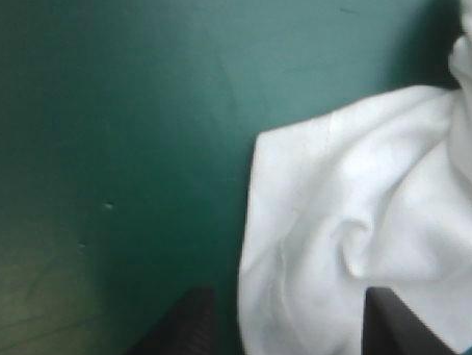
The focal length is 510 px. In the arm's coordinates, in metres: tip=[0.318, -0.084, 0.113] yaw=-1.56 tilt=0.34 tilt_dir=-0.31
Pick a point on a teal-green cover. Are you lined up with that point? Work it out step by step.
Teal-green cover: at (96, 122)
Where the gripper would land: (290, 310)
Error right in the picture ≈ -0.047 m
Error up in the picture ≈ 0.050 m
Picture right, in the arm's axes = (cos(yaw), sin(yaw)) = (cos(-1.56), sin(-1.56)) = (0.011, -1.000)
Picture up, in the arm's axes = (-sin(yaw), cos(yaw)) = (1.000, 0.011)
Move = error right × picture right + error up × picture up = -0.047 × (0.011, -1.000) + 0.050 × (1.000, 0.011) = (0.049, 0.048) m
Target = tip + move = (0.318, -0.084) + (0.049, 0.048) = (0.367, -0.036) m
Length of the move = √(0.049² + 0.048²) = 0.069 m
Lined up (within 0.02 m)? 0.069 ≥ 0.02, so no
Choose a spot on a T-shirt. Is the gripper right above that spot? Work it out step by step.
T-shirt: at (396, 224)
Where the gripper would land: (290, 310)
Error right in the picture ≈ 0.028 m
Error up in the picture ≈ 0.021 m
Picture right, in the arm's axes = (cos(yaw), sin(yaw)) = (cos(-1.56), sin(-1.56)) = (0.011, -1.000)
Picture up, in the arm's axes = (-sin(yaw), cos(yaw)) = (1.000, 0.011)
Move = error right × picture right + error up × picture up = 0.028 × (0.011, -1.000) + 0.021 × (1.000, 0.011) = (0.021, -0.028) m
Target = tip + move = (0.318, -0.084) + (0.021, -0.028) = (0.339, -0.112) m
Length of the move = √(0.021² + (-0.028)²) = 0.035 m
Lined up (within 0.02 m)? 0.035 ≥ 0.02, so no
